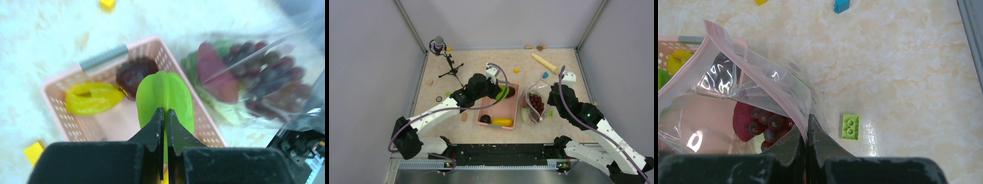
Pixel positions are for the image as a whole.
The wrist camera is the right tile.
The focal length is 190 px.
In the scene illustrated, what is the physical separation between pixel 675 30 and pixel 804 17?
32.1 centimetres

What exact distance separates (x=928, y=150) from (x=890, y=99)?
0.119m

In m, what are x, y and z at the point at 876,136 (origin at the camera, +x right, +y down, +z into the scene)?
(0.110, 0.087, 0.381)

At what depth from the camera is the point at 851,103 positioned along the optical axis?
39.6 centimetres

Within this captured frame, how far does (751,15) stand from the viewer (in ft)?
1.474

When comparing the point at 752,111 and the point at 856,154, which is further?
the point at 856,154

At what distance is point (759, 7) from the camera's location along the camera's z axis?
45.3 centimetres

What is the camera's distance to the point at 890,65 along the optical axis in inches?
16.09

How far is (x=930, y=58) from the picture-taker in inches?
16.05

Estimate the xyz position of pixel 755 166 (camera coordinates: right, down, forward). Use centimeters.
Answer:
(-1.1, 1.3, 3.2)

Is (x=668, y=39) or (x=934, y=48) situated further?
(x=934, y=48)

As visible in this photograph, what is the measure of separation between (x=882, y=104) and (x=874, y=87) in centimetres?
3.8

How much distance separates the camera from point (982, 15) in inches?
16.99

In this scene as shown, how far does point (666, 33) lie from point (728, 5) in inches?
6.61

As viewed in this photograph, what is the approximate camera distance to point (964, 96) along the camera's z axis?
0.389 metres

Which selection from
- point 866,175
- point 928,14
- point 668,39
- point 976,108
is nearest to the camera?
point 866,175

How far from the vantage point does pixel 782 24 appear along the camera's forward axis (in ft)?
1.444

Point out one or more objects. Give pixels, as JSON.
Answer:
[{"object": "bag", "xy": [757, 85]}]
